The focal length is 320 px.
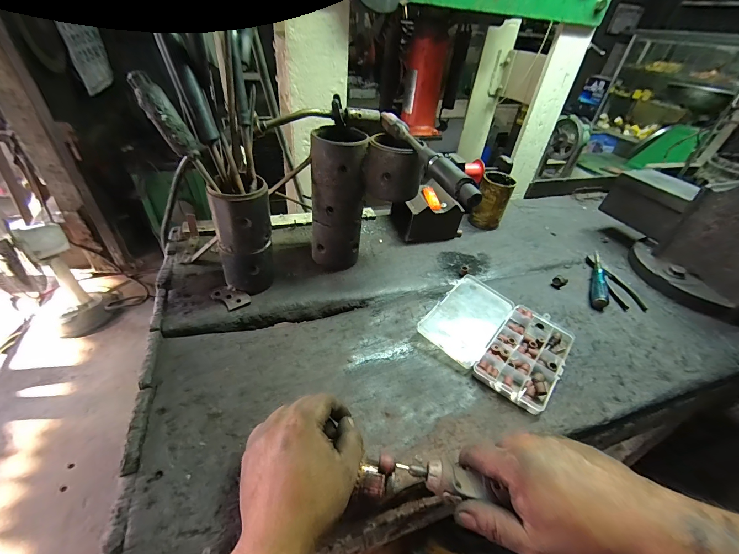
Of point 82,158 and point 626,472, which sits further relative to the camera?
point 82,158

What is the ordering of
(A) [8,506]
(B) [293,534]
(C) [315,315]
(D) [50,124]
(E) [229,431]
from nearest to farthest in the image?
(B) [293,534], (E) [229,431], (C) [315,315], (A) [8,506], (D) [50,124]

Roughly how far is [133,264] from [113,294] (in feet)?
0.696

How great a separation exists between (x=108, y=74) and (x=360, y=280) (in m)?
2.245

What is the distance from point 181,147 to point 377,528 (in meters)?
0.493

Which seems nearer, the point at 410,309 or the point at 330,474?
the point at 330,474

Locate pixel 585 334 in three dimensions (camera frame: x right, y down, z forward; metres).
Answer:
(0.367, 0.097, 0.538)

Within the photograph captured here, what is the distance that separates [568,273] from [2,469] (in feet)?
5.756

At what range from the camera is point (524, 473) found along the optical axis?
0.259 metres

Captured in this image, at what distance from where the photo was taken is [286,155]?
621 millimetres

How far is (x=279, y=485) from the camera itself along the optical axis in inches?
10.28

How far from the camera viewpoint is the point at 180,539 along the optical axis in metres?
0.285

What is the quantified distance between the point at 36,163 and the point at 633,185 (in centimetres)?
224.3

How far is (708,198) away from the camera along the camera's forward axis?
592 millimetres

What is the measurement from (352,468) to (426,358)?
223 millimetres

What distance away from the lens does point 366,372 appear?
450mm

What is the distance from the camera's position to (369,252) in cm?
65.1

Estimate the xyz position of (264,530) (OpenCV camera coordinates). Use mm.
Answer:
(-81, 196, 244)

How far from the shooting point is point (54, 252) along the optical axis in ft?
4.380

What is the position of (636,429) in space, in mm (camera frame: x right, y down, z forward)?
(389, 223, 464)

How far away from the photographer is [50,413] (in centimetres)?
116.0

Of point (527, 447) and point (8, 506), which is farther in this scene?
point (8, 506)

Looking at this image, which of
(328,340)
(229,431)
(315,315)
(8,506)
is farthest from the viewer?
(8,506)
